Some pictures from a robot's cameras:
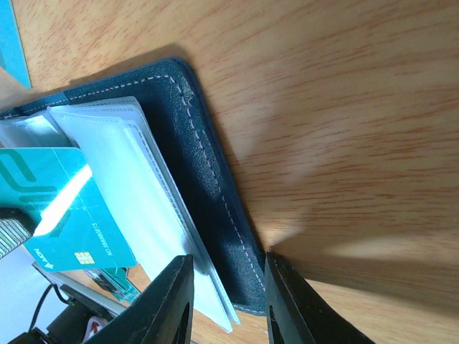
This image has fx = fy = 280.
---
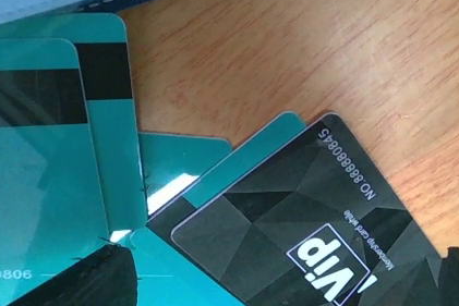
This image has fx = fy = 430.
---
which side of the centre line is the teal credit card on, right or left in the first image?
left
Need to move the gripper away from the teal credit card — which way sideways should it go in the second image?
right
